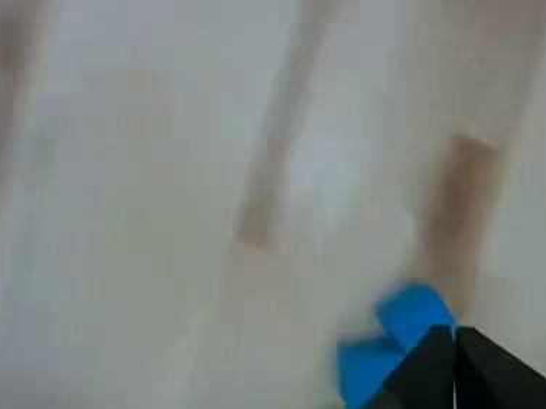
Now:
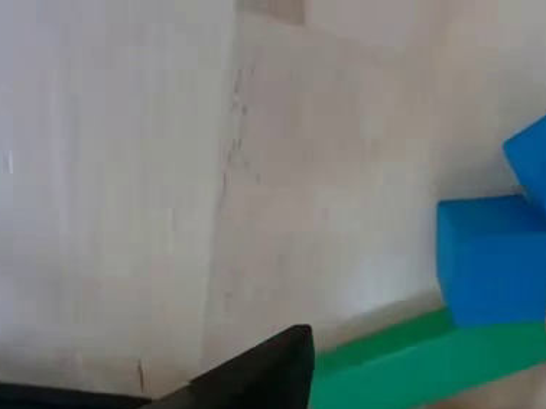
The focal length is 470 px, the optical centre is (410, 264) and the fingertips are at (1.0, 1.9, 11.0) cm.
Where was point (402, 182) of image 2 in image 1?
[315, 334]
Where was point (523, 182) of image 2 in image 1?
[387, 331]
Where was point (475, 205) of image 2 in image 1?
[361, 347]
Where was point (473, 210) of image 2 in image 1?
[359, 349]
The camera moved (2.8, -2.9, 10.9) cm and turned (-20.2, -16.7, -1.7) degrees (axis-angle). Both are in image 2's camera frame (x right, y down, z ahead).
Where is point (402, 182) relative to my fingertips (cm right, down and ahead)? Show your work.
Same point in image 1: (315, 334)
Lens distortion: small
With the camera's turn undone = (315, 334) rotated by (20.2, 16.7, 1.7) degrees = (455, 165)
Disparity in x = 455 − 402 = 53 px
Pixels from centre = 455 − 410 = 45 px
Depth = (focal length × move right − pixels from centre × move ahead) / disparity = (470 × 2.8 − 45 × 10.9) / 53 = (1316 − 490.5) / 53 = 825.5 / 53 = 15.6 cm
Right of the camera = (x − centre x) × depth / focal length = (402 − 410) × 15.6 / 470 = -0.3 cm
Down from the camera = (y − centre y) × depth / focal length = (182 − 264) × 15.6 / 470 = -2.7 cm
Offset = (right, down, depth) − fingertips = (-0.3, -2.7, 15.6) − (1.0, 1.9, 11.0) = (-1.3, -4.6, 4.6) cm
Would closing now pinch that exact spot? no
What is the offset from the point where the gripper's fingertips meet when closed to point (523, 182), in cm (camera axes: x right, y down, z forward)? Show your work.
Same point in image 1: (387, 331)
Lens distortion: small, but the point shifts too little to triangulate reliably
Depth ≈ 13.8 cm
Right of the camera = (x − centre x) × depth / focal length = (523 − 410) × 13.8 / 470 = 3.3 cm
Down from the camera = (y − centre y) × depth / focal length = (182 − 264) × 13.8 / 470 = -2.4 cm
Offset = (right, down, depth) − fingertips = (3.3, -2.4, 13.8) − (1.0, 1.9, 11.0) = (2.3, -4.3, 2.8) cm
Would closing now pinch that exact spot? no
